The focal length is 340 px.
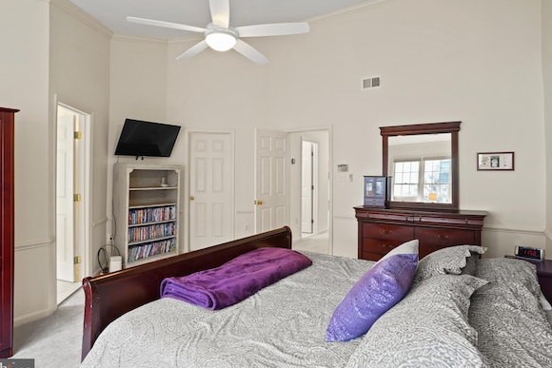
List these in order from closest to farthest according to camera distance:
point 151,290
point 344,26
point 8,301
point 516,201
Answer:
point 151,290
point 8,301
point 516,201
point 344,26

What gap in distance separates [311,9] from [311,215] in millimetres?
4164

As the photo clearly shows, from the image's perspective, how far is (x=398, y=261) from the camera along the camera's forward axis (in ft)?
5.20

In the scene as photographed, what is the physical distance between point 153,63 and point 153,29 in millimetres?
538

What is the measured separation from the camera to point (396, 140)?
13.6 feet

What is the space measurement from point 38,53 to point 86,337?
9.28ft

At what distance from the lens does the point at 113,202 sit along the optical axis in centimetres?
462

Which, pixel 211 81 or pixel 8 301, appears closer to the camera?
pixel 8 301

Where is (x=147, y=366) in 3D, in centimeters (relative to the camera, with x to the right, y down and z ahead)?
(-52, 74, 136)

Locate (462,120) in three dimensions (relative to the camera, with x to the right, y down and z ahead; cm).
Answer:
(207, -71, 374)

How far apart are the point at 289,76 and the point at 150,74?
2062 mm

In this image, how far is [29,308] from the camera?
312 centimetres

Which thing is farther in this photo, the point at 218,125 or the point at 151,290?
the point at 218,125

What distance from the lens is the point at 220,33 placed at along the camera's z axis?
2.40 metres

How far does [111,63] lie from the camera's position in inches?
181

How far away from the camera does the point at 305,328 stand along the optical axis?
1552mm

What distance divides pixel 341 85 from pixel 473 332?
395 cm

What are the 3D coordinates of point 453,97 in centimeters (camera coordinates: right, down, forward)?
(201, -98, 379)

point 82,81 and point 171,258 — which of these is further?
point 82,81

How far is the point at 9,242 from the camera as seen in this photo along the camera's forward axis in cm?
245

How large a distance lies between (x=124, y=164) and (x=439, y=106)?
13.2 ft

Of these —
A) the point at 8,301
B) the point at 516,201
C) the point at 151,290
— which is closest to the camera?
the point at 151,290

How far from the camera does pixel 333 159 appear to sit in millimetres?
4626
